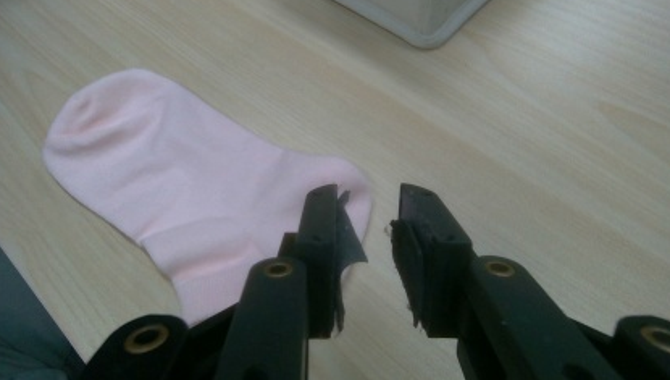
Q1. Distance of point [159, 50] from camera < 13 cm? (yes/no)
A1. No

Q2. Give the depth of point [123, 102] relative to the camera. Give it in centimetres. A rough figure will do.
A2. 21

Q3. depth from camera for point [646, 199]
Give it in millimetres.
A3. 163

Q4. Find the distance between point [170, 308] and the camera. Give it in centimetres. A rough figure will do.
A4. 16

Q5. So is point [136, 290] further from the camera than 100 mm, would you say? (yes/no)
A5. Yes

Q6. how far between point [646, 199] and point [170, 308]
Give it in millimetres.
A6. 225

